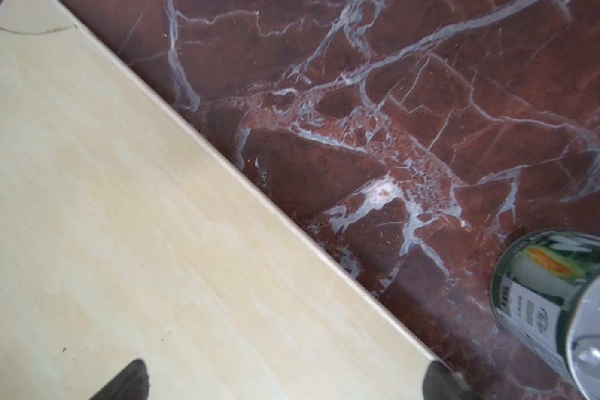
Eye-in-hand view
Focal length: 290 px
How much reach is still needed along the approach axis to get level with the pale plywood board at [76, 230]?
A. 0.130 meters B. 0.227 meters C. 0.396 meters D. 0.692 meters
A
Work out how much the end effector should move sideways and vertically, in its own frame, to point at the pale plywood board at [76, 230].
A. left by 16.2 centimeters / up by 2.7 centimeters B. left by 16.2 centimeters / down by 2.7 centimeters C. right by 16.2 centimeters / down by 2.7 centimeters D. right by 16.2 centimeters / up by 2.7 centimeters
B
